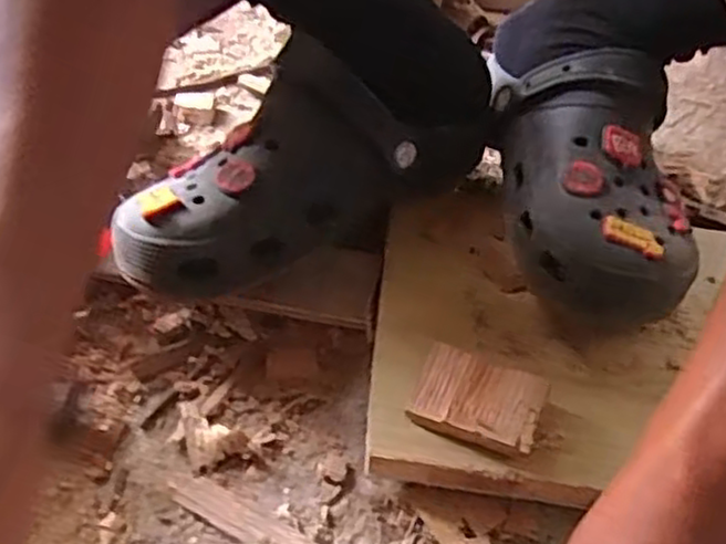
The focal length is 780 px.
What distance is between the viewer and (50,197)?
261mm

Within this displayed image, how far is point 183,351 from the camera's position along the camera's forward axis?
1.422ft

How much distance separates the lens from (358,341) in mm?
433

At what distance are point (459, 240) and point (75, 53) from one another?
25.7 cm

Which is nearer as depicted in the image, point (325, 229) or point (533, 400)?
point (533, 400)

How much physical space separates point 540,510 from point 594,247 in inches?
5.14

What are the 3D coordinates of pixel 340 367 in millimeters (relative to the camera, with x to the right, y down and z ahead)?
(-12, 52, 427)

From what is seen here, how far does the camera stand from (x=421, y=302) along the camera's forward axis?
43.3cm

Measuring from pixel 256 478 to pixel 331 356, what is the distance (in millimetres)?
77

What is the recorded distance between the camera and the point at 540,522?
365 mm

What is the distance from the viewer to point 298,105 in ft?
1.406

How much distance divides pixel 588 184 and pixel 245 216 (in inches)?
7.09

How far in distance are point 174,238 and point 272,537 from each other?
151 mm

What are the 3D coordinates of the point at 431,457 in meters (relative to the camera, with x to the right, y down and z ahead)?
(0.032, 0.088, 0.370)

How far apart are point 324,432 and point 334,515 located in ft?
0.148

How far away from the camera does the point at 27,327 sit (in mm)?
241

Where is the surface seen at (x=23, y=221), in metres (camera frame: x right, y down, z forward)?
(-0.107, -0.016, 0.251)

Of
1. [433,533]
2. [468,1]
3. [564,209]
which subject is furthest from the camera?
[468,1]

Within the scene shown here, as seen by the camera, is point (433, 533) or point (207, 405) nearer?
point (433, 533)

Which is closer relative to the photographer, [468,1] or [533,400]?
[533,400]

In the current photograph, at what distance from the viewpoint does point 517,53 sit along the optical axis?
48.7 cm

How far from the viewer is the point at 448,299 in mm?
437

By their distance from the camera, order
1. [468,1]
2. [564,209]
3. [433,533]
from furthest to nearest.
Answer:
[468,1], [564,209], [433,533]
